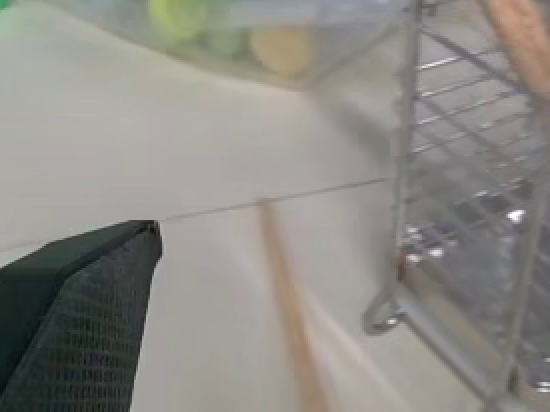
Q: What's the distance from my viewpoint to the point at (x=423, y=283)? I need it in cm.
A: Roughly 25 centimeters.
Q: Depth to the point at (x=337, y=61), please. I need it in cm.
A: Roughly 41 centimeters.
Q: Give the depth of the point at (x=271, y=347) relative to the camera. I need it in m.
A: Roughly 0.27 meters.
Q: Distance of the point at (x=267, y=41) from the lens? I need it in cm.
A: Roughly 40 centimeters.
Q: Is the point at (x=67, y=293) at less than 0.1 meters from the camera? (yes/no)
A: Yes.
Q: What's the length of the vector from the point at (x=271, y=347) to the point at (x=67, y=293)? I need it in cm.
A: Roughly 19 centimeters.
